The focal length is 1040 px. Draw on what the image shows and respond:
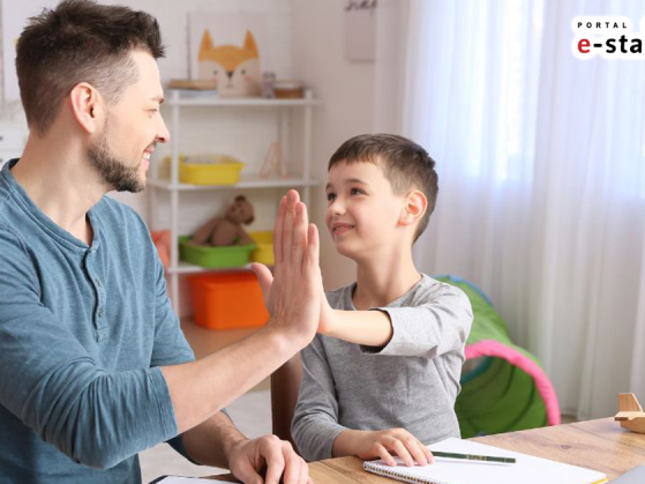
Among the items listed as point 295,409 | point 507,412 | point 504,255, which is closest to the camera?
point 295,409

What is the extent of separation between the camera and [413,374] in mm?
1875

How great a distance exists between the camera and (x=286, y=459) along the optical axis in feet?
4.69

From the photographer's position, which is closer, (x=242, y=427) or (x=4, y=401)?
(x=4, y=401)

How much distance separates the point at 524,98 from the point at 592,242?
0.66 meters

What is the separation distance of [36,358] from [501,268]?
3.17 metres

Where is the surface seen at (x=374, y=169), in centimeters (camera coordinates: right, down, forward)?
(10, -14, 201)

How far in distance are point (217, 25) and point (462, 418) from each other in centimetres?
293

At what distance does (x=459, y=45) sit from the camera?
431 cm

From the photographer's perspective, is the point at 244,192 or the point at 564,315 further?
the point at 244,192

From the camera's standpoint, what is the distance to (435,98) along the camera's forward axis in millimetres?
4453

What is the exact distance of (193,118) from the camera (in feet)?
18.5

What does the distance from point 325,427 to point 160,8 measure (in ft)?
13.6

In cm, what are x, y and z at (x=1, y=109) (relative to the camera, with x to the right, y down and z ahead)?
(-158, -65, 512)

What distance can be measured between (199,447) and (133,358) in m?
0.18

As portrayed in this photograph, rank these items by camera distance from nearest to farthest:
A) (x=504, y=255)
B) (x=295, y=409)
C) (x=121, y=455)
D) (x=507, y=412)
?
(x=121, y=455) < (x=295, y=409) < (x=507, y=412) < (x=504, y=255)

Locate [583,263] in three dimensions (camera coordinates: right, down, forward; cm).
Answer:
(95, 8, 380)

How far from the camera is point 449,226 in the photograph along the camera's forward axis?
441cm

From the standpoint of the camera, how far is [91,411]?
1.27m

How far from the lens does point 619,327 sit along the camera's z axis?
12.2ft

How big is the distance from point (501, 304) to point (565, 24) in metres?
1.17

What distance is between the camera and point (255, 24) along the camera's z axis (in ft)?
18.9

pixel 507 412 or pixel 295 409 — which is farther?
pixel 507 412
